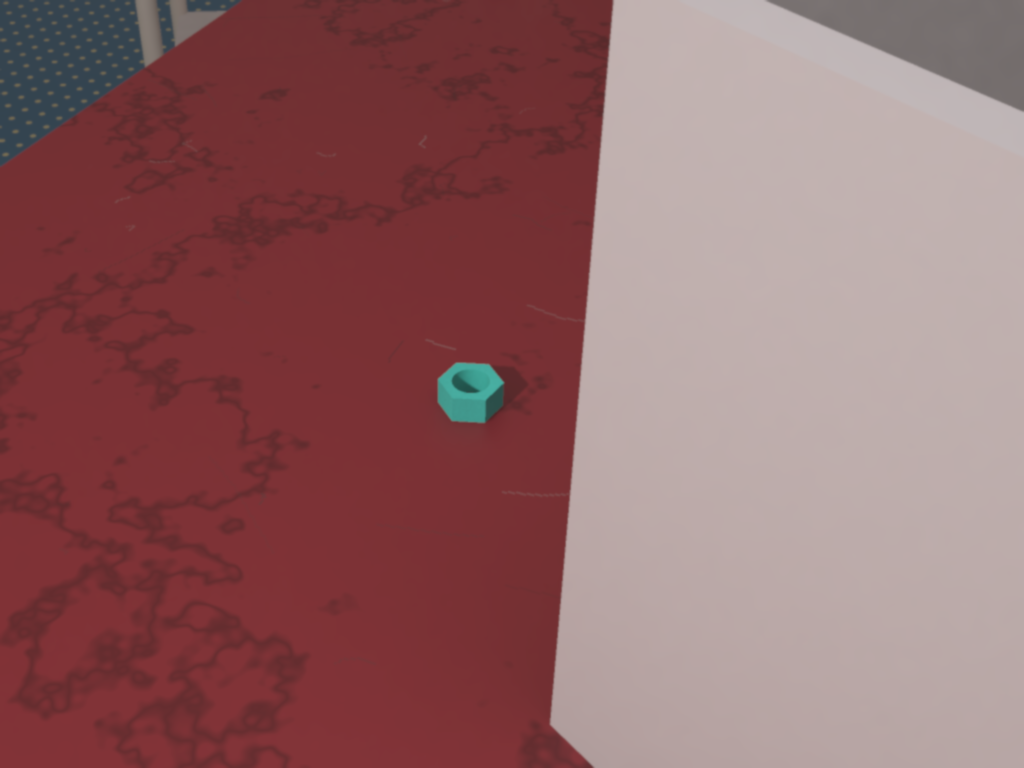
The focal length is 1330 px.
Operator: Could you tell me how far apart the surface at (145, 283) and the nut at pixel (470, 392) really are in mm? Roughly is fine.
Robot: 115
Operator: Compare the depth of the surface at (998, 46) and the nut at pixel (470, 392); which is closer to the camera?
Robot: surface at (998, 46)
Operator: Please report the distance between the lens and the surface at (806, 246). Answer in mm. Roughly is fine.
Robot: 178
Operator: Quick one: depth of the surface at (667, 432) in mm? Roughly is fine.
Robot: 218
Operator: Camera-to-surface at (777, 411) range in mm? Roughly is fine.
Robot: 196
